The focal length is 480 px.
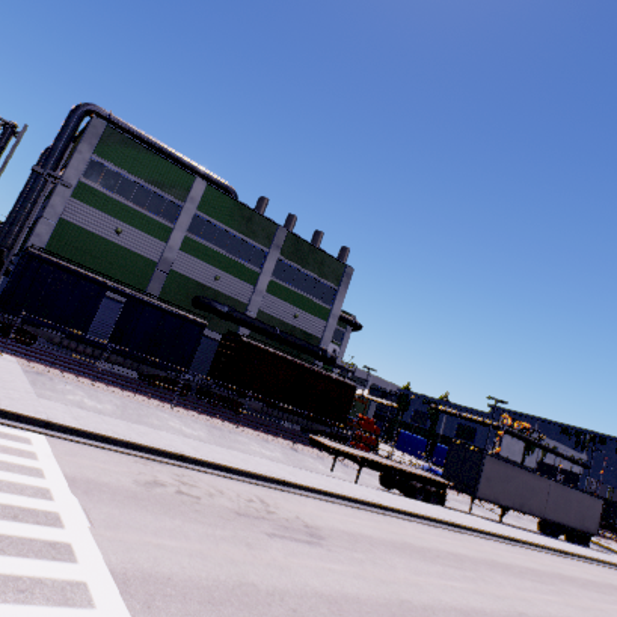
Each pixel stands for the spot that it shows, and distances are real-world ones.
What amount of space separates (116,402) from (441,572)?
568 inches

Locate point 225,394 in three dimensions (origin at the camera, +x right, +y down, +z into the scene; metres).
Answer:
(-5.52, 5.44, 32.08)

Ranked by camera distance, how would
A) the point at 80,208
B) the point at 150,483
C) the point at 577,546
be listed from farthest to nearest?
the point at 577,546 → the point at 80,208 → the point at 150,483

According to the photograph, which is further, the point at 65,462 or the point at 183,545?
the point at 65,462

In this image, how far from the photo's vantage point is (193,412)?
88.4 ft

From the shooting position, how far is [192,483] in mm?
13281

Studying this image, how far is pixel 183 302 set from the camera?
34995mm

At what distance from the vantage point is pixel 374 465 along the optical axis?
86.4ft

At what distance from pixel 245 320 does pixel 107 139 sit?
15990 mm

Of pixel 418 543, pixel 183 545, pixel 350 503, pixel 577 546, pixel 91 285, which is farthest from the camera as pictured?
pixel 577 546

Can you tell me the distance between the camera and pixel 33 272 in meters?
24.5

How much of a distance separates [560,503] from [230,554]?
34216mm

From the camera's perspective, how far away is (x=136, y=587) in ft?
22.6

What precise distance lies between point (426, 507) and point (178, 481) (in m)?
15.4

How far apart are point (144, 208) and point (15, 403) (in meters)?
22.1

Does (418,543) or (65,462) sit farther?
(418,543)

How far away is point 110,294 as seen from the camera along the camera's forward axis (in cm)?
3187

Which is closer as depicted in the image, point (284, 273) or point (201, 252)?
point (201, 252)

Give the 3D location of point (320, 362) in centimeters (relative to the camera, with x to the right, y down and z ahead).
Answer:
(90, 447, 4273)

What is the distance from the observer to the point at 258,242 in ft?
126

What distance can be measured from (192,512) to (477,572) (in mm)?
9983

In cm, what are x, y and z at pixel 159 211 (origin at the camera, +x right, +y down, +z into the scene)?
(-1076, -701, 3343)

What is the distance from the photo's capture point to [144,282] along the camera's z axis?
109ft
